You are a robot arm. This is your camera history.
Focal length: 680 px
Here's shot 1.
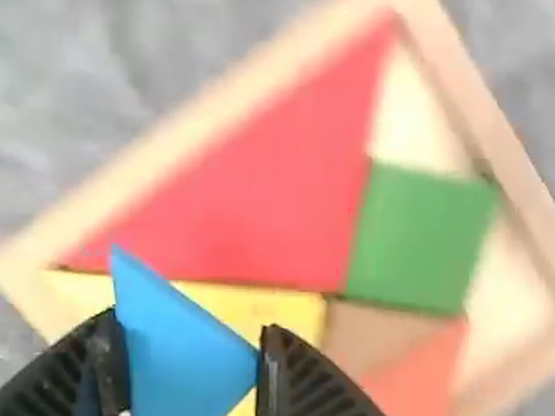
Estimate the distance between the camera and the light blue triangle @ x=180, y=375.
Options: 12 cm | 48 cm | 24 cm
12 cm

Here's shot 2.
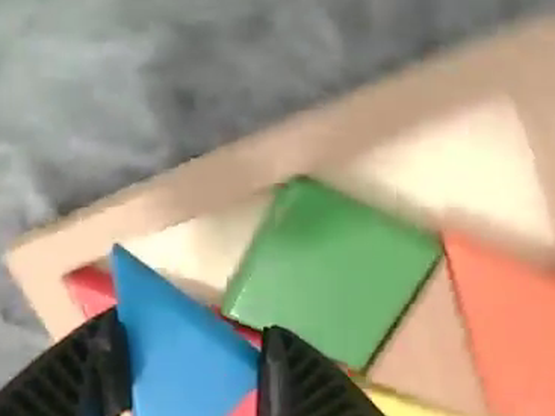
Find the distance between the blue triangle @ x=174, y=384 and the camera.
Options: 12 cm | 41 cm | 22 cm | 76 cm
12 cm

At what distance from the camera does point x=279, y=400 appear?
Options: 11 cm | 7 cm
11 cm

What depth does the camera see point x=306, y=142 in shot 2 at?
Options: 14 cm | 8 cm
14 cm

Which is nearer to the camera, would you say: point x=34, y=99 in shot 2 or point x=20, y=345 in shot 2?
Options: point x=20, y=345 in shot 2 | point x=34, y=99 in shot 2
point x=34, y=99 in shot 2

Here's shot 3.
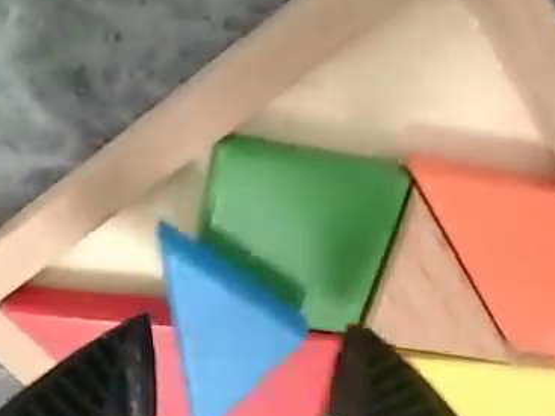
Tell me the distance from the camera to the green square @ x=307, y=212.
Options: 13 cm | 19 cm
13 cm

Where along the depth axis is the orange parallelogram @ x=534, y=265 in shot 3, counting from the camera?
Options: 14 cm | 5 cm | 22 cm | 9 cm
14 cm

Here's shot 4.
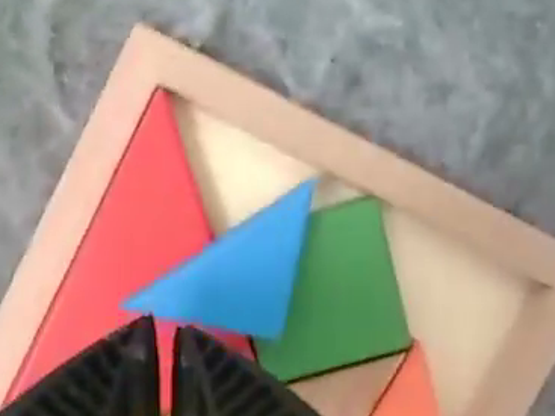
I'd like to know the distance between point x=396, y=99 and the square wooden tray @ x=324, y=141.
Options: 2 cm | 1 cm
2 cm

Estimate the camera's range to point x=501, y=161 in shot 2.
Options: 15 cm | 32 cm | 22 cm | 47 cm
15 cm

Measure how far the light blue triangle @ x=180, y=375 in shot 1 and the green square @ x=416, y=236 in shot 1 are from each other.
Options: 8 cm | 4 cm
8 cm

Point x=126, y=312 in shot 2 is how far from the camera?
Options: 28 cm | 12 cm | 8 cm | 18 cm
12 cm

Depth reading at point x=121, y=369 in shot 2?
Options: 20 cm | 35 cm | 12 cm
12 cm

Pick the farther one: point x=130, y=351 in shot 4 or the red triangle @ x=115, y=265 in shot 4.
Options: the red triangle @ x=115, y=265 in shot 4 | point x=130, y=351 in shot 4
the red triangle @ x=115, y=265 in shot 4

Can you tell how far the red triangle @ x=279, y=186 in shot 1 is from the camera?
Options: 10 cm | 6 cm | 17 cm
17 cm

